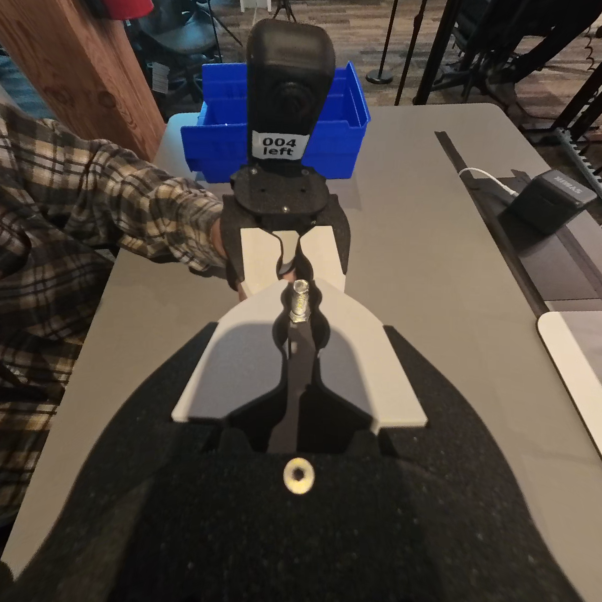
Q1. Do you think pixel [354, 46] or pixel [502, 371] is closer to the camera? Format: JSON
A1. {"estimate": "pixel [502, 371]"}

Q2. From this vantage point, how far off is pixel [558, 64], in m? Format: JSON
A2. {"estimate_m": 2.453}

Q3. Give me the range from the camera to pixel [97, 278]. I need it in m. Format: JSON
A3. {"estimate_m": 0.368}

Q4. In this picture, how far from the camera is pixel [79, 33], in m? Format: JSON
A4. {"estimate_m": 0.479}

Q5. Give me the depth of pixel [55, 424]. I need it in m. Format: JSON
A5. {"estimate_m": 0.271}

